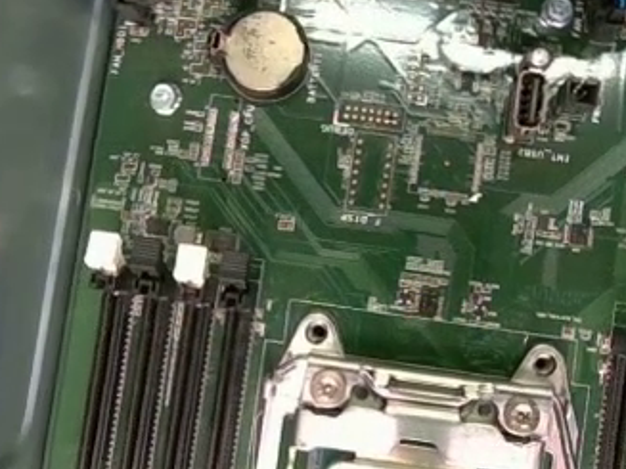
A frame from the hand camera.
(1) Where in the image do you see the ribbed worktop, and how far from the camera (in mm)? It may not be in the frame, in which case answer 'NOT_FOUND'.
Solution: NOT_FOUND
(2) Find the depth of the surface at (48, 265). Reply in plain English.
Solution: Relative to the camera, the surface at (48, 265) sits at a depth of 186 millimeters.
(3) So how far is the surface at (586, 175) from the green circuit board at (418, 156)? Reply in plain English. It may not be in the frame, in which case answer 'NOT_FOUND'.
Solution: The Euclidean distance from the surface at (586, 175) to the green circuit board at (418, 156) measures 42 millimeters.
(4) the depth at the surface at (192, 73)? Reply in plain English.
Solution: Along the camera's viewing axis, the surface at (192, 73) is 194 millimeters out.
